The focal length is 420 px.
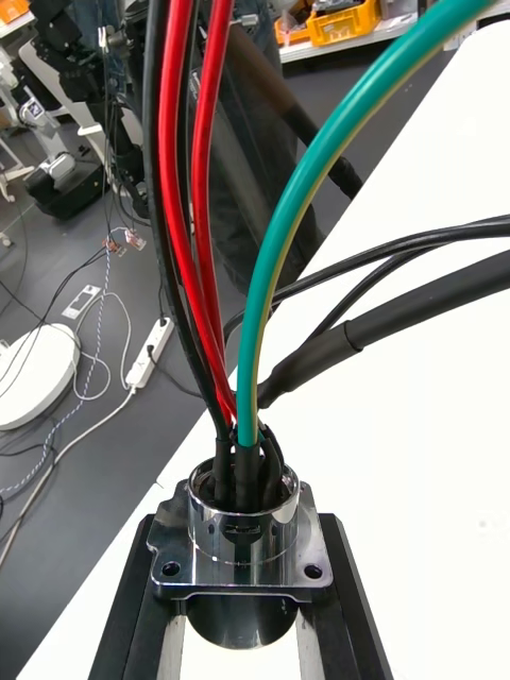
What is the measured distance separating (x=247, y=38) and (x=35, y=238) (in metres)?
2.494

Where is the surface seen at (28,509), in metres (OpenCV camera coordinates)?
(-0.720, 0.553, 1.331)

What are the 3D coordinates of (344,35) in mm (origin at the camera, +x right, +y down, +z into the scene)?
(513, -1667, 2265)

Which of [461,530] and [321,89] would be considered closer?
[461,530]

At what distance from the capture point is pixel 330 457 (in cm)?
34.7

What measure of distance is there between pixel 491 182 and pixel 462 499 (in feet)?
1.187

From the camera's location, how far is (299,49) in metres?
2.523

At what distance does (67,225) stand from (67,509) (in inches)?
75.70

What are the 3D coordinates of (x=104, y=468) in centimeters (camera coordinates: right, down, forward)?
(-46.6, 41.2, 131.9)

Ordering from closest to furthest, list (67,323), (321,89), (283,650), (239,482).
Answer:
(239,482) < (283,650) < (67,323) < (321,89)

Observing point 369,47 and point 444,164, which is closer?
point 444,164

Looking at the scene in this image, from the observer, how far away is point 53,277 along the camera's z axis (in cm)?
224.0

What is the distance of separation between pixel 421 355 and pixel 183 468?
0.804 ft

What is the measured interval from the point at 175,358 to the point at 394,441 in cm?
126.2

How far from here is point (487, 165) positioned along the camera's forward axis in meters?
0.486

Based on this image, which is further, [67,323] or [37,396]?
[67,323]

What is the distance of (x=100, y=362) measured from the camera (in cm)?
165.8

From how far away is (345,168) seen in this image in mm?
880

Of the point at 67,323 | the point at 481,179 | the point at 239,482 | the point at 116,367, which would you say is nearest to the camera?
the point at 239,482

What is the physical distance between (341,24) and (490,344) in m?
2.552

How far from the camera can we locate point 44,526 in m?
1.263

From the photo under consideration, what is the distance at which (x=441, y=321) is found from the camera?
0.383 metres

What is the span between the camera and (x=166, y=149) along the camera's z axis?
0.231 ft
